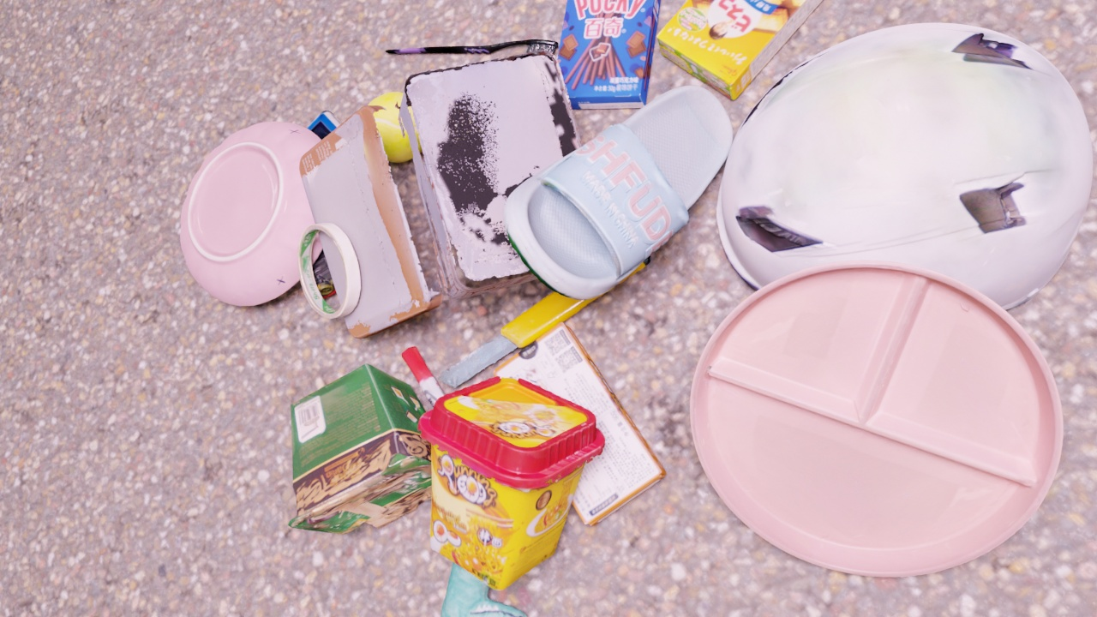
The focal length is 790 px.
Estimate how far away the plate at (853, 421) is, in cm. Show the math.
Edge pixels: (690, 421), (1062, 421)
Real span ~ 25.2 cm
Span in pixels = 1062 - 690 = 372 px
Distance = focal length * real span / span in pixels = 790 * 25.2 / 372 = 53.5 cm
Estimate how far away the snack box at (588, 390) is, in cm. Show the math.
Edge pixels: (527, 346), (627, 501)
Real span ~ 15.2 cm
Span in pixels = sqrt((627 - 527)**2 + (501 - 346)**2) = 184 px
Distance = focal length * real span / span in pixels = 790 * 15.2 / 184 = 65.3 cm
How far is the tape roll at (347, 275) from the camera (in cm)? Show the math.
Edge pixels: (326, 223), (333, 319)
Real span ~ 8.6 cm
Span in pixels = sqrt((333 - 326)**2 + (319 - 223)**2) = 96 px
Distance = focal length * real span / span in pixels = 790 * 8.6 / 96 = 70.8 cm
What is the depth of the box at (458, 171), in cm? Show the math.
Edge pixels: (402, 49), (402, 321)
Real span ~ 22.8 cm
Span in pixels = 321 - 49 = 272 px
Distance = focal length * real span / span in pixels = 790 * 22.8 / 272 = 66.2 cm
